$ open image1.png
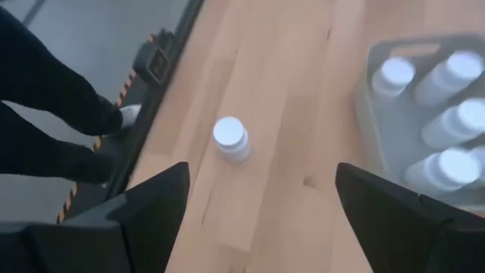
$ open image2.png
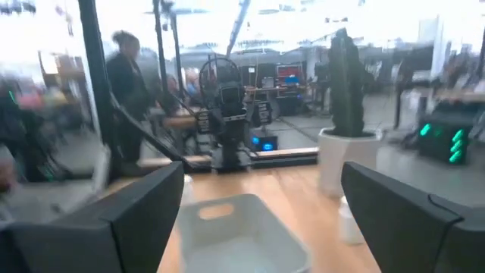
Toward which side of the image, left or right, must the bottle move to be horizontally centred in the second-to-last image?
left
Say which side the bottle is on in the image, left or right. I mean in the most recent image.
right
